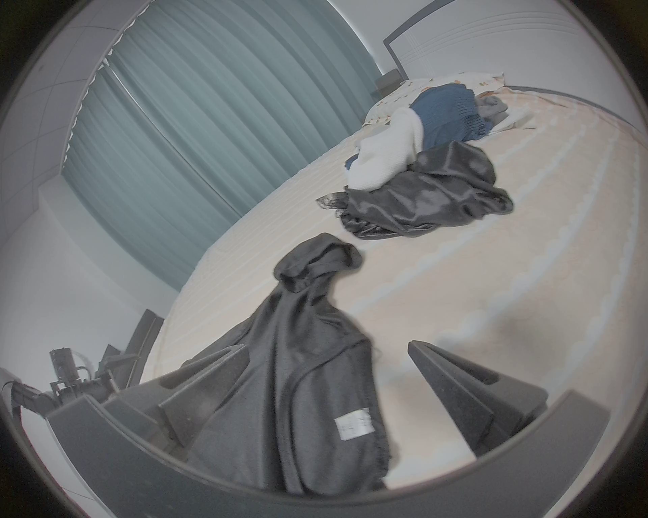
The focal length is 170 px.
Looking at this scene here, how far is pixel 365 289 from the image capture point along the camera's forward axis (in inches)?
7.74

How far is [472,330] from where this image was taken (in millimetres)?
106

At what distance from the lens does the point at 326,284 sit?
0.713 ft

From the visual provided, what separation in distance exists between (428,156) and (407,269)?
5.79 inches

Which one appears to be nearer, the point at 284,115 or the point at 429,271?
the point at 429,271

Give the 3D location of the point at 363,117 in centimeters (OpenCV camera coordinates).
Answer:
(32.9, -114.7, 115.7)

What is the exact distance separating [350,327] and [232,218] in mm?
1727

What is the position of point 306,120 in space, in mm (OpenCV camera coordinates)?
(-127, -1073, 1136)

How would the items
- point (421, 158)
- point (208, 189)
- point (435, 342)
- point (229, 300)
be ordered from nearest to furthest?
1. point (435, 342)
2. point (421, 158)
3. point (229, 300)
4. point (208, 189)

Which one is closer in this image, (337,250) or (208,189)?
(337,250)

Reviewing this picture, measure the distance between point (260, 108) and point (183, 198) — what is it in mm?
1077

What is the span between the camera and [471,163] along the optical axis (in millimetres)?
147

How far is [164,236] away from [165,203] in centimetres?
41.3

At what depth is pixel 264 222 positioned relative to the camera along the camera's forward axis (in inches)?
26.67

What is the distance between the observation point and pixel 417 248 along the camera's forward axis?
18.9 cm

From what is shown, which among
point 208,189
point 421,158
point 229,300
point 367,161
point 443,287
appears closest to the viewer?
point 443,287

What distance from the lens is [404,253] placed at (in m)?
0.20

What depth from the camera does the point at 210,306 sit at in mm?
459

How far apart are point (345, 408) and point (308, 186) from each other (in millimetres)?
664

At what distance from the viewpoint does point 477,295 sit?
118mm

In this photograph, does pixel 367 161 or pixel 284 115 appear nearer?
pixel 367 161

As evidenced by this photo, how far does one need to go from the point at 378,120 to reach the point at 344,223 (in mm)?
866

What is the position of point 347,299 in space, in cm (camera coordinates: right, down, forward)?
(2.8, 4.8, 20.1)
